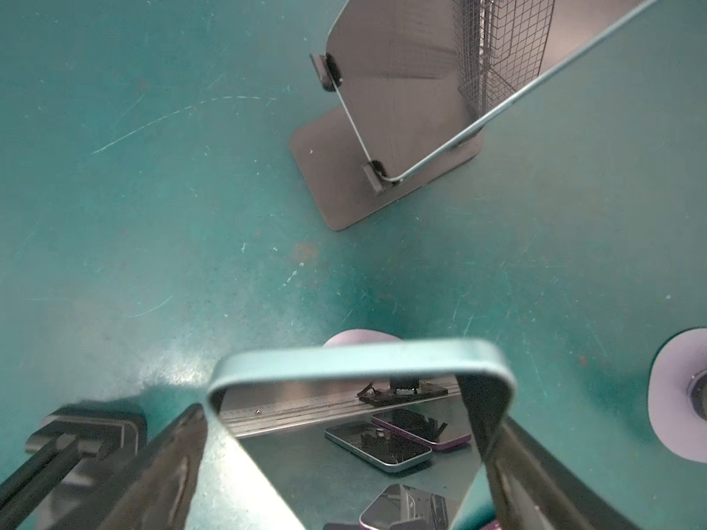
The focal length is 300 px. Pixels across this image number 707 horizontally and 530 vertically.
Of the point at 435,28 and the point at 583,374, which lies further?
the point at 583,374

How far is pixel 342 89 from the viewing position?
0.459 feet

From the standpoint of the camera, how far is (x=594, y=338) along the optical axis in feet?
0.686

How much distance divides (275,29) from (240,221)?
5.10 inches

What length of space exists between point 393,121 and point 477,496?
23.0cm

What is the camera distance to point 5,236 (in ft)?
0.668

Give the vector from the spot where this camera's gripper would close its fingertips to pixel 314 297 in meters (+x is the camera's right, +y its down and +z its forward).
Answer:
(-0.022, -0.027, 0.111)

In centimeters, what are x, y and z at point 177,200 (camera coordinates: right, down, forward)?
(-12.6, -4.3, 20.4)

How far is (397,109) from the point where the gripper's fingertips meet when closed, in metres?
0.115

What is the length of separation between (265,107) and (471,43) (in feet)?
0.495

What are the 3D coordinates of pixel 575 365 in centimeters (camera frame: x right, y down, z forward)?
(14.9, 6.2, 20.9)

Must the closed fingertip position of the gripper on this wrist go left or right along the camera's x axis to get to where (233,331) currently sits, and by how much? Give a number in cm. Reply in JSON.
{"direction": "left", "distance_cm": 8.0}

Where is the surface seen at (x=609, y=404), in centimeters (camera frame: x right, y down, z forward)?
(17.0, 8.7, 21.0)

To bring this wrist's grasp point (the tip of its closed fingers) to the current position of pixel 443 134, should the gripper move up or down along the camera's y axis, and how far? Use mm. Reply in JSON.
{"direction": "up", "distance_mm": 95}

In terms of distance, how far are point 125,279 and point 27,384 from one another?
102mm

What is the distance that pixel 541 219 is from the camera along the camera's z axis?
0.207 metres

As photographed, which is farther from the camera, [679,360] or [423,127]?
[679,360]

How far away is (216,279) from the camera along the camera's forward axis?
206 millimetres

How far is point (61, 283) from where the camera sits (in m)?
0.205

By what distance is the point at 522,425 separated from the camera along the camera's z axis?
210mm

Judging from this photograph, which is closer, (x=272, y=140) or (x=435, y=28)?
(x=435, y=28)

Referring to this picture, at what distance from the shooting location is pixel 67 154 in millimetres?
203

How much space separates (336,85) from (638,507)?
0.311m

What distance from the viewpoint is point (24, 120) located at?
0.202m

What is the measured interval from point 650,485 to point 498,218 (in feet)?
0.631
